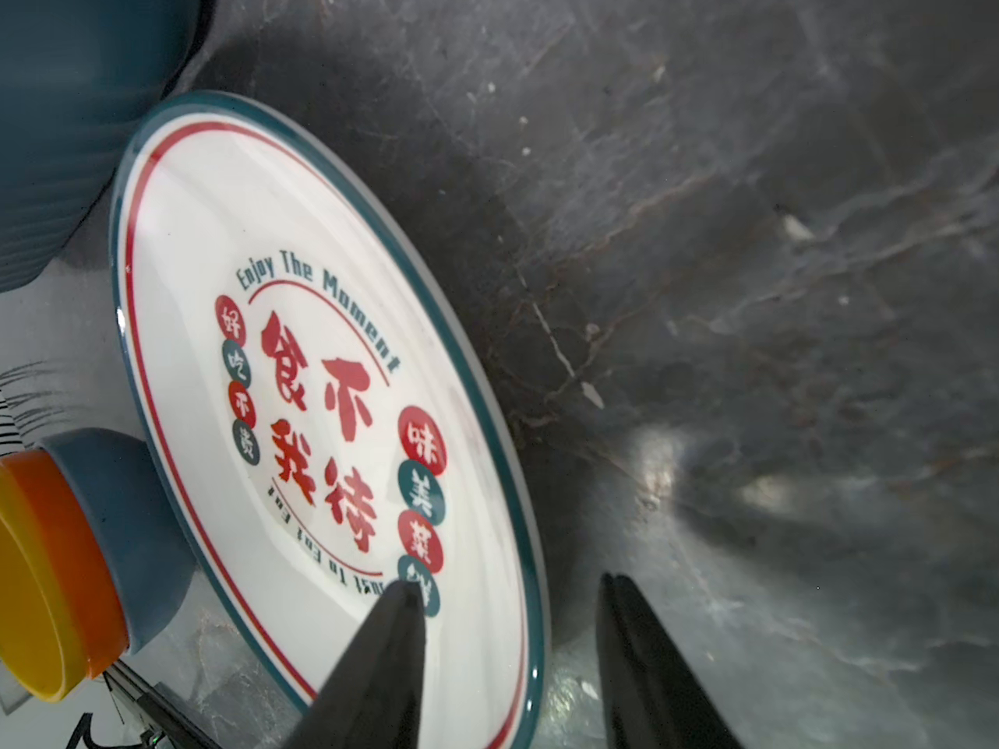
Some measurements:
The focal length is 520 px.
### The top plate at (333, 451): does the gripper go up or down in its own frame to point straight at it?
Shift down.

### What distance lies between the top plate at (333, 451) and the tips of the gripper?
89 millimetres from the fingertips.

